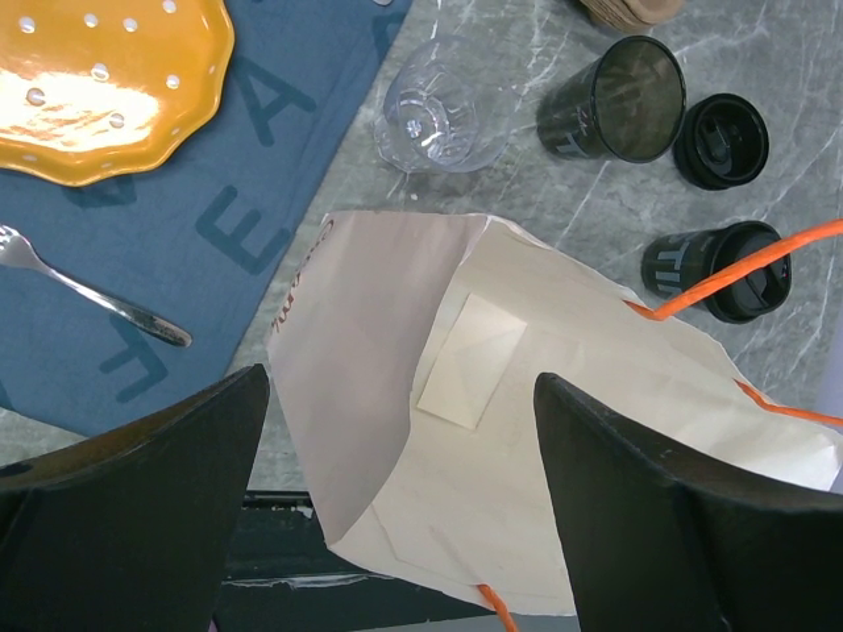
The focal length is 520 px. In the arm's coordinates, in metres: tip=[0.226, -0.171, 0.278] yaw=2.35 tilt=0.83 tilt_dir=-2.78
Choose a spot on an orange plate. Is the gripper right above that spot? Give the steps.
Orange plate: pixel (109, 82)
Where the gripper would land: (272, 296)
Error right in the image ≈ -0.098 m
Error up in the image ≈ 0.141 m
Image right, in the arm's axes = (cos(yaw), sin(yaw)) = (cos(2.35), sin(2.35)) = (-0.703, 0.711)
Image up, in the arm's axes = (-sin(yaw), cos(yaw)) = (-0.711, -0.703)
Move = error right × image right + error up × image up = -0.098 × (-0.703, 0.711) + 0.141 × (-0.711, -0.703) = (-0.031, -0.169) m
Goal = tip + move = (0.226, -0.171) + (-0.031, -0.169) = (0.195, -0.340) m
Distance to move = √((-0.031)² + (-0.169)²) = 0.172 m
Lined up (within 0.02 m)? 0.172 ≥ 0.02, so no
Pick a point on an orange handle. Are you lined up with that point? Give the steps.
Orange handle: pixel (701, 289)
Where the gripper would land: (272, 296)
Error right in the image ≈ 0.094 m
Error up in the image ≈ 0.027 m
Image right, in the arm's axes = (cos(yaw), sin(yaw)) = (cos(2.35), sin(2.35)) = (-0.703, 0.711)
Image up, in the arm's axes = (-sin(yaw), cos(yaw)) = (-0.711, -0.703)
Move = error right × image right + error up × image up = 0.094 × (-0.703, 0.711) + 0.027 × (-0.711, -0.703) = (-0.085, 0.048) m
Goal = tip + move = (0.226, -0.171) + (-0.085, 0.048) = (0.141, -0.123) m
Distance to move = √((-0.085)² + 0.048²) = 0.098 m
Lined up (within 0.02 m)? 0.098 ≥ 0.02, so no
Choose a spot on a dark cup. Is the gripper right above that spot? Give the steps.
Dark cup: pixel (619, 108)
Where the gripper would land: (272, 296)
Error right in the image ≈ 0.285 m
Error up in the image ≈ 0.159 m
Image right, in the arm's axes = (cos(yaw), sin(yaw)) = (cos(2.35), sin(2.35)) = (-0.703, 0.711)
Image up, in the arm's axes = (-sin(yaw), cos(yaw)) = (-0.711, -0.703)
Move = error right × image right + error up × image up = 0.285 × (-0.703, 0.711) + 0.159 × (-0.711, -0.703) = (-0.313, 0.091) m
Goal = tip + move = (0.226, -0.171) + (-0.313, 0.091) = (-0.087, -0.080) m
Distance to move = √((-0.313)² + 0.091²) = 0.326 m
Lined up (within 0.02 m)? 0.326 ≥ 0.02, so no
